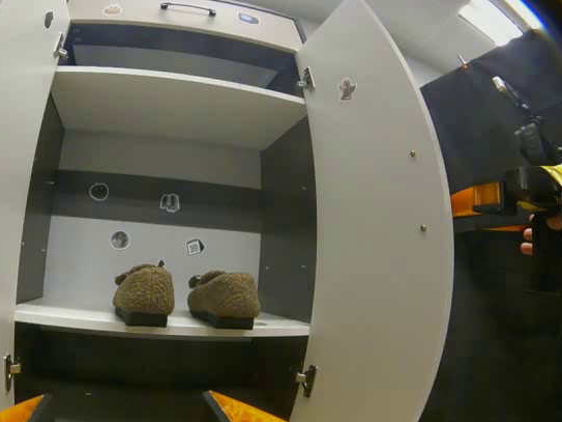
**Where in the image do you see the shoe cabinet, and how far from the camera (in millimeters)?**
(163, 10), 610 mm

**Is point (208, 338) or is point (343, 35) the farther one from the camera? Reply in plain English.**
Of the pair point (208, 338) and point (343, 35), the one farther out is point (208, 338).

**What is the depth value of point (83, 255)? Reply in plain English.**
The distance between the lens and point (83, 255) is 655 mm.

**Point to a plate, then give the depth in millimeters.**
I can't spot any plate.

